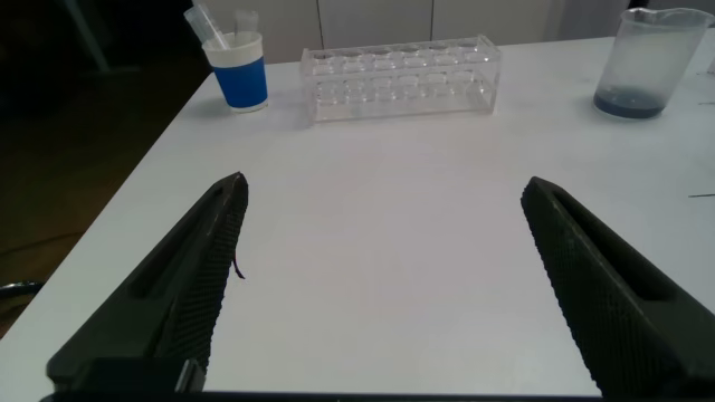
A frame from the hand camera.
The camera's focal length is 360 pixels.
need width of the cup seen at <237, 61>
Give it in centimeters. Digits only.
6.8
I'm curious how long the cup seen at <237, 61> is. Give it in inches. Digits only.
4.3
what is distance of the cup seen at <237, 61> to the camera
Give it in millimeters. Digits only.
459
